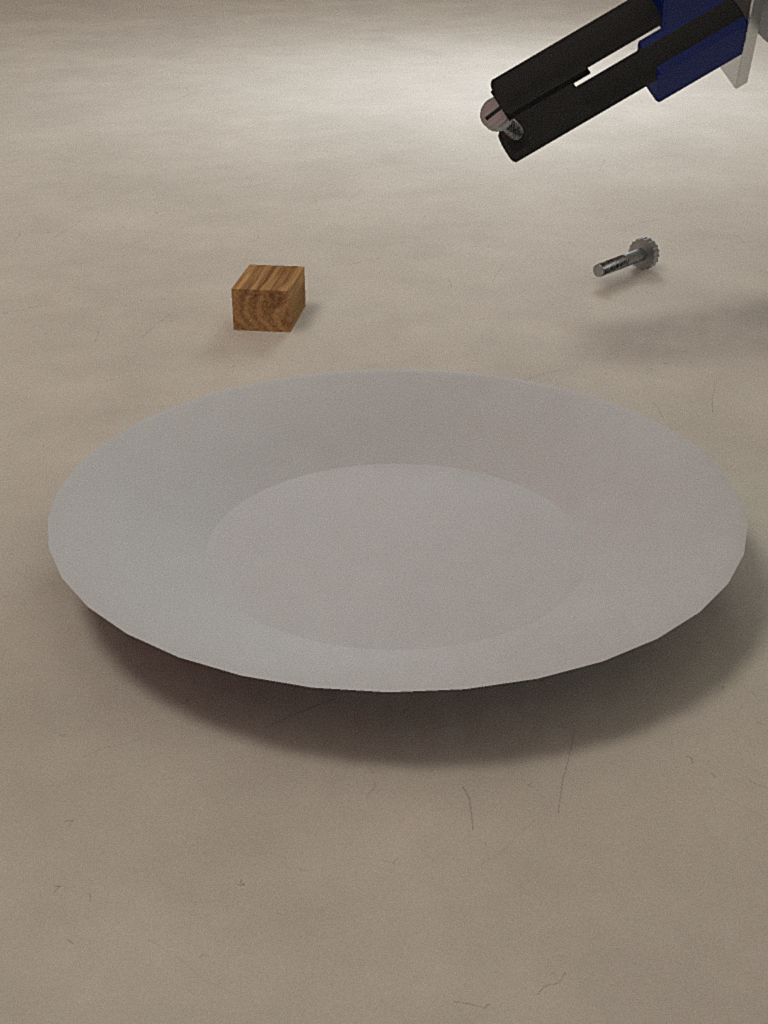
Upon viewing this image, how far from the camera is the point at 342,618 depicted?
346 millimetres

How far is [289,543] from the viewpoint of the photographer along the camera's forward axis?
1.253ft

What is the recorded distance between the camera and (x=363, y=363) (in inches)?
20.37

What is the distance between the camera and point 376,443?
434 mm

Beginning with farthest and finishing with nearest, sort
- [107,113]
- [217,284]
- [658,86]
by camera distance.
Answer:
[107,113] > [217,284] > [658,86]

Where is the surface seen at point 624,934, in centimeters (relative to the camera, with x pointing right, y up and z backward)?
(4.5, -8.0, -25.4)

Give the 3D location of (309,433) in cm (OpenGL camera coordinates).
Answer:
(-2.4, 2.5, -43.4)

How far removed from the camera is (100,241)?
667 millimetres

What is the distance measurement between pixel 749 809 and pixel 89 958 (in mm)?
138

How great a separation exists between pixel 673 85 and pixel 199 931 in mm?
373

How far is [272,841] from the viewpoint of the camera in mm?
277

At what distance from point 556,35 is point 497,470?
0.964 meters

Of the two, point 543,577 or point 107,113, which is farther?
point 107,113

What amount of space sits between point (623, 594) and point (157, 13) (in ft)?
4.110

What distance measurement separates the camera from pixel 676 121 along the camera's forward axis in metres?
0.917

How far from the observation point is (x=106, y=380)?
50.3cm

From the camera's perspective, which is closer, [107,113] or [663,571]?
[663,571]
